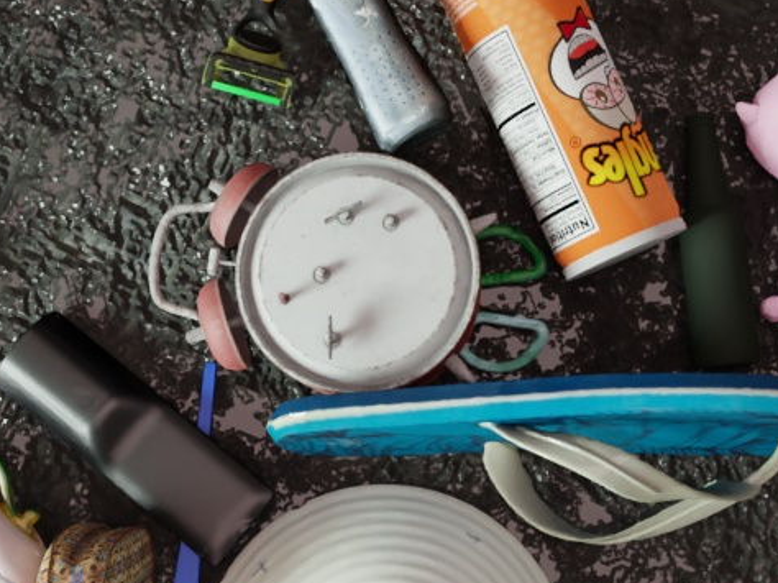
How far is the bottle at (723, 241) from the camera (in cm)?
72.4
